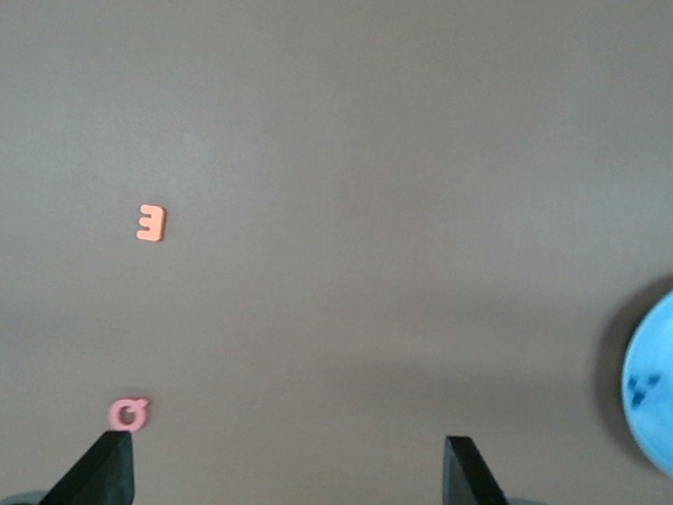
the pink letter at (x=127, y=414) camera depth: 48.9 centimetres
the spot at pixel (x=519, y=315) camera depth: 49.5 centimetres
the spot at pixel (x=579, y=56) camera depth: 48.7 centimetres
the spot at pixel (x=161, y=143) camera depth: 48.1 centimetres
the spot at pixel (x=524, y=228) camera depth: 49.2 centimetres
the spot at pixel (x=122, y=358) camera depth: 48.9 centimetres
